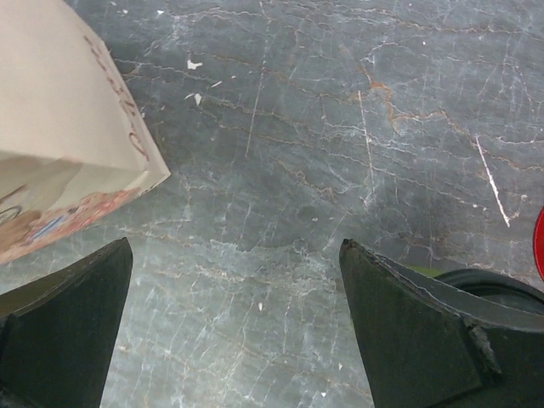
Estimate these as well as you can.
The camera's distance to the point at (17, 135) comes out to 9.6 cm.
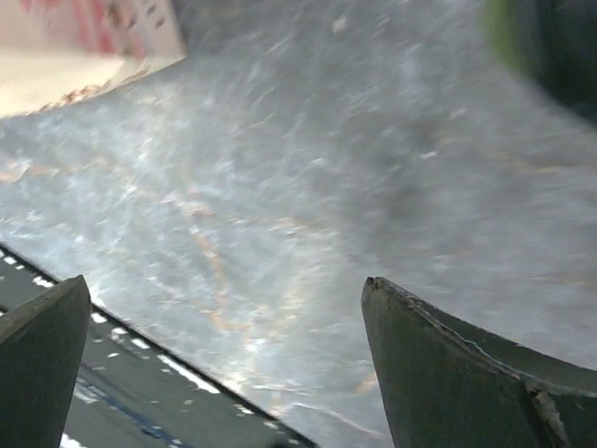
The camera's distance to the point at (283, 123) comes out to 26.2 cm.
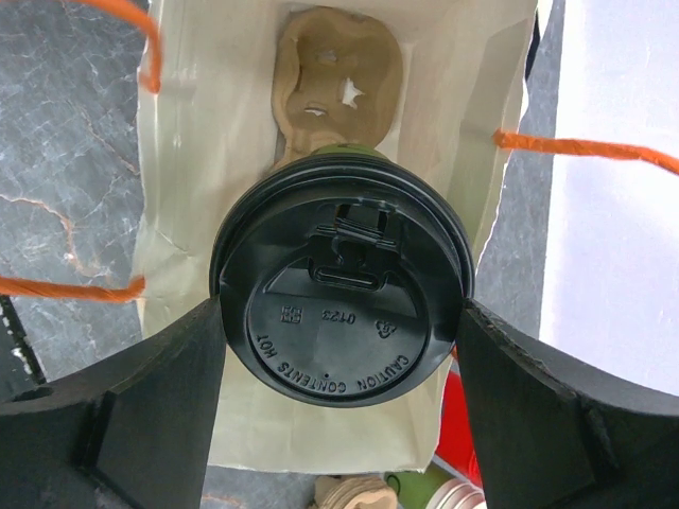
The camera's distance to the point at (610, 213) comes out to 69.1 cm.
